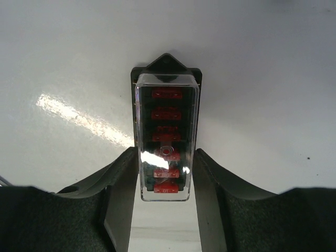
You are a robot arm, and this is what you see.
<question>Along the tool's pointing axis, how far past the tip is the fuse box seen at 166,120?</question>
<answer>1.0cm from the fingertips.</answer>
